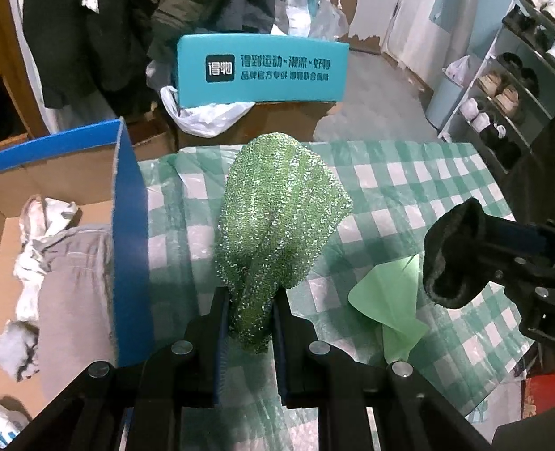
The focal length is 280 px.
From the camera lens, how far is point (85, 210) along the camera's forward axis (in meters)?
0.260

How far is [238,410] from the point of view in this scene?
191mm

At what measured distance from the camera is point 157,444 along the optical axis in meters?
0.040

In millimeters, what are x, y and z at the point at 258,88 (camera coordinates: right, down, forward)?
(-30, -257, 468)

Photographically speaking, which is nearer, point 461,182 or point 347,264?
point 347,264

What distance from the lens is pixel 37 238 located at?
0.197m

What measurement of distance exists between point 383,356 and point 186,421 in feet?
0.670

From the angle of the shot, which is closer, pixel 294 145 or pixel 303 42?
pixel 294 145

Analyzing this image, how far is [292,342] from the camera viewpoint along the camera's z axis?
3.32 inches

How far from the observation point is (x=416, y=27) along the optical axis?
1.230 m

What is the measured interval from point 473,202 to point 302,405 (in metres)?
0.135

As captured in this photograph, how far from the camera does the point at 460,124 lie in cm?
104.8

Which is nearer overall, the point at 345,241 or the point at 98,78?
the point at 345,241

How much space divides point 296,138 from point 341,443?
66.7cm

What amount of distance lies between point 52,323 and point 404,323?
0.333 metres

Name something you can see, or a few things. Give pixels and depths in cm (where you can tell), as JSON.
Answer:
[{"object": "blue-walled cardboard box", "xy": [131, 245], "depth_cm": 18.5}, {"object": "sparkly green mesh scrubbing cloth", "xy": [276, 231]}]

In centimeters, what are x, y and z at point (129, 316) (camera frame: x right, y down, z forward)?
(-9.2, 5.9, 14.9)

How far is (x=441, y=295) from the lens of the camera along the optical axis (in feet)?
0.409
